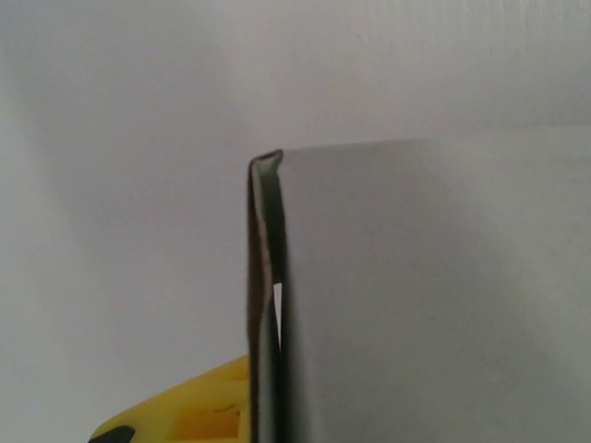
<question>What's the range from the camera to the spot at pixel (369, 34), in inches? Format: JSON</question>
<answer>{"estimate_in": 5.3}</answer>
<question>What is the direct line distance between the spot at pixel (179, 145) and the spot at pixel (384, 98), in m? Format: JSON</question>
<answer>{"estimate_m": 0.079}</answer>
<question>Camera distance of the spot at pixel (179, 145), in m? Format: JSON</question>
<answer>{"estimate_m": 0.170}</answer>
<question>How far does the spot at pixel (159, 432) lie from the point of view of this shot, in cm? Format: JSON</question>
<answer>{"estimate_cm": 6.3}</answer>
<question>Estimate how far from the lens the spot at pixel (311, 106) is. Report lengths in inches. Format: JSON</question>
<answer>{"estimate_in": 5.9}</answer>
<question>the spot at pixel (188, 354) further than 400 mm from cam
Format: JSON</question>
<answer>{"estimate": false}</answer>
